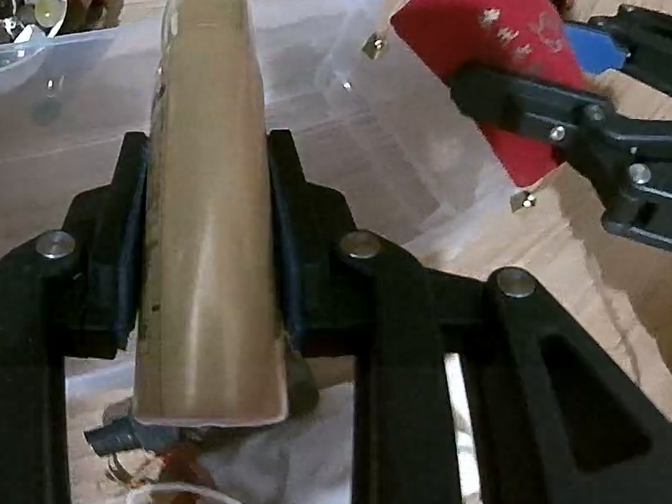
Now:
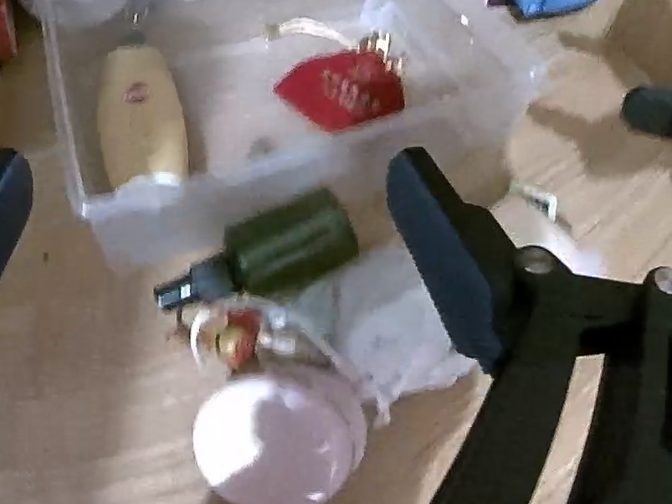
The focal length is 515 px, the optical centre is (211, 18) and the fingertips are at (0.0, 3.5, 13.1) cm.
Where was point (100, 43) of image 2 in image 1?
[9, 114]
